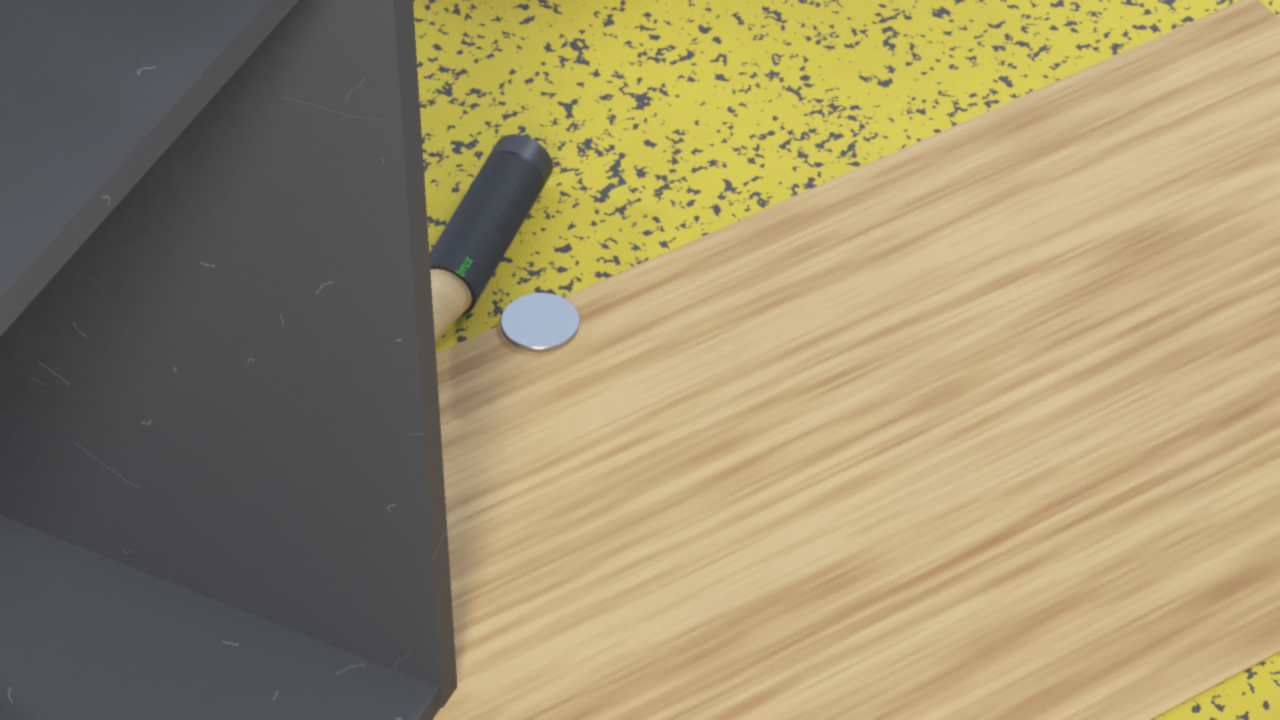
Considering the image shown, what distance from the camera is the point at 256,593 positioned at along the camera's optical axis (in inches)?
34.42

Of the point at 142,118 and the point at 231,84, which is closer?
the point at 142,118

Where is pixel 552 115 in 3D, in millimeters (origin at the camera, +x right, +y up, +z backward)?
(-26, 72, -1027)

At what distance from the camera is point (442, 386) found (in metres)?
0.948

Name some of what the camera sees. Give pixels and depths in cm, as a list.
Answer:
- marker [485,225]: 96.8 cm

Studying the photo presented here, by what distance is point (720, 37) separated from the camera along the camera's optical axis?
3.451ft

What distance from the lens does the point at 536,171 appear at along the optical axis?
988 millimetres

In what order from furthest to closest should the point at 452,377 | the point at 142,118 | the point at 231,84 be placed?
1. the point at 452,377
2. the point at 231,84
3. the point at 142,118

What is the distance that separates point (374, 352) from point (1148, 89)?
33.2 centimetres

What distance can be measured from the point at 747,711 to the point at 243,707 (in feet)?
0.408

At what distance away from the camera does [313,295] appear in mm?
785

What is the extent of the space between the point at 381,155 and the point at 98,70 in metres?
0.108

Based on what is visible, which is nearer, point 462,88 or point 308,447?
point 308,447

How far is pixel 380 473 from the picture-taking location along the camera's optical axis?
81.7 cm

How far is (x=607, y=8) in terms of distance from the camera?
3.483 ft

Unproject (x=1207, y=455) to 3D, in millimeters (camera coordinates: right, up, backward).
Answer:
(150, -25, -929)

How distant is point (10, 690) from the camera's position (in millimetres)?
864

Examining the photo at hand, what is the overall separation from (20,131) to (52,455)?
9.99 inches
